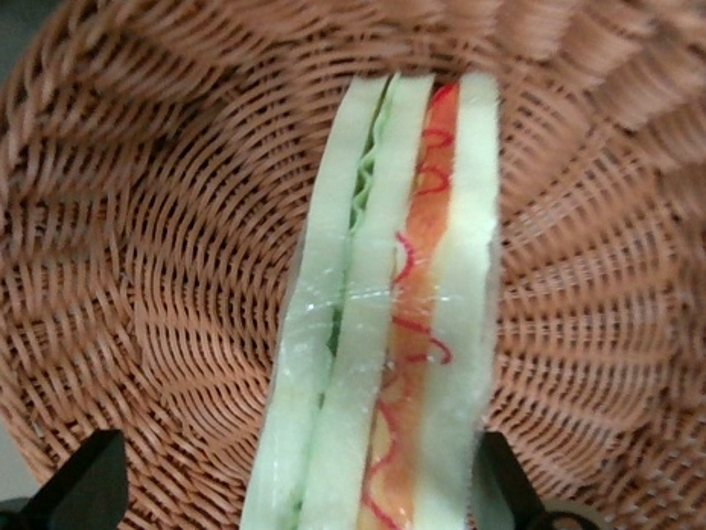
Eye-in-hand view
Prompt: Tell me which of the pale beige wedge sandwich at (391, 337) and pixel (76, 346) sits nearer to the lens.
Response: pale beige wedge sandwich at (391, 337)

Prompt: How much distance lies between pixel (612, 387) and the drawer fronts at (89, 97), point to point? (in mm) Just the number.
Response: Drawer fronts not found.

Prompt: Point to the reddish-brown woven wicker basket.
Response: (160, 261)

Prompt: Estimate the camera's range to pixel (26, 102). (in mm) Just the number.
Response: 177

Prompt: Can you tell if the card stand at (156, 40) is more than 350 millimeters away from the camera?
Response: Can't see any card stand.

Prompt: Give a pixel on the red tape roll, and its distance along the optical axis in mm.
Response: No red tape roll in view.

